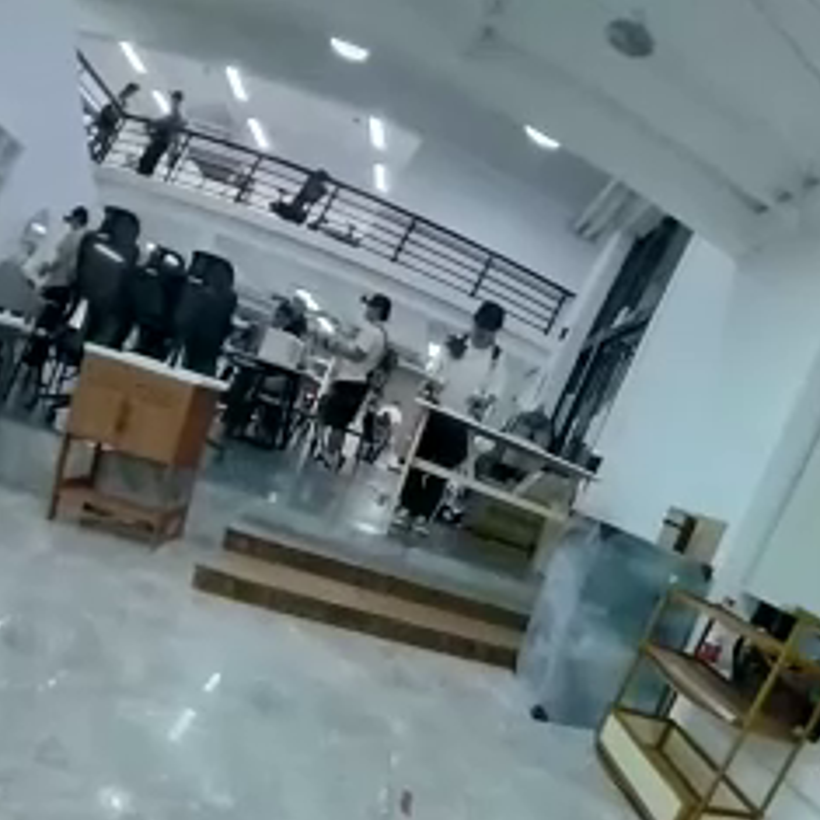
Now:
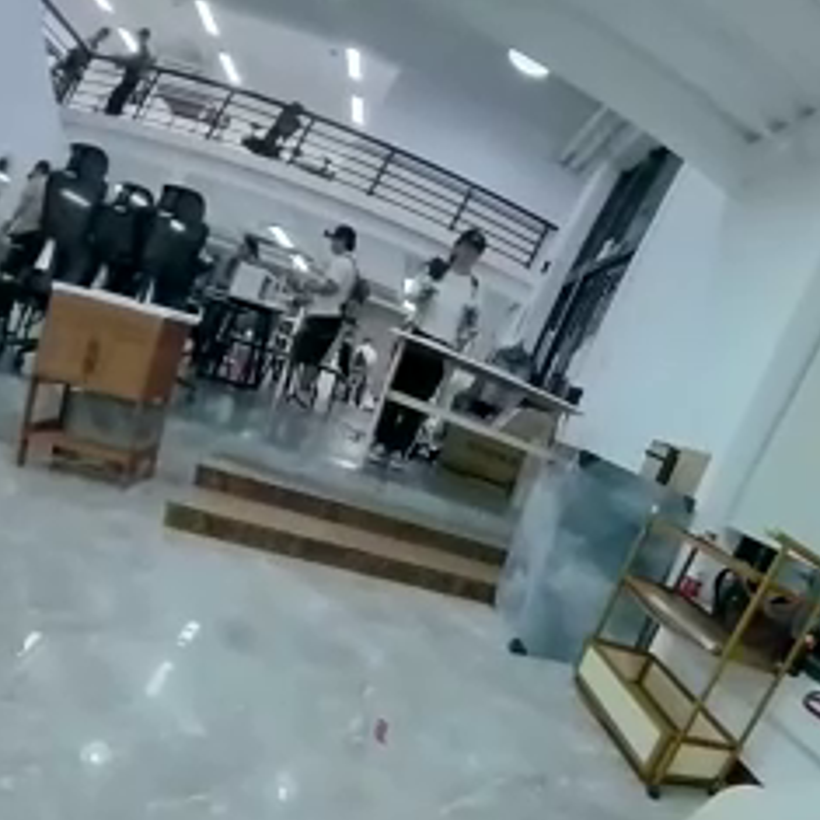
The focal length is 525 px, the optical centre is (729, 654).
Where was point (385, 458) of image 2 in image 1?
[409, 523]
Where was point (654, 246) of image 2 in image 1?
[667, 313]
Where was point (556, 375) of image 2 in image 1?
[575, 441]
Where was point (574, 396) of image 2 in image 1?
[592, 463]
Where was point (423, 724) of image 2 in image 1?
[448, 794]
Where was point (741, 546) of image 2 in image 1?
[758, 612]
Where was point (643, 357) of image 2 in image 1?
[659, 424]
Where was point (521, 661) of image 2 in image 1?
[543, 728]
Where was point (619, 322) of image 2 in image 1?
[635, 389]
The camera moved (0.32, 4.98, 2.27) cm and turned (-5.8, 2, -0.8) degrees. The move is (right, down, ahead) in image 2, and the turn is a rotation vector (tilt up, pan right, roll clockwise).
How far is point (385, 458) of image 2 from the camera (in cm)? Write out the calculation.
In image 1: (409, 523)
Lens distortion: too large to triangulate
Depth ≈ 285.7 cm
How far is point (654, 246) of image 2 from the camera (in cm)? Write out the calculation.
In image 1: (667, 313)
Lens distortion: too large to triangulate
Depth ≈ 312.4 cm
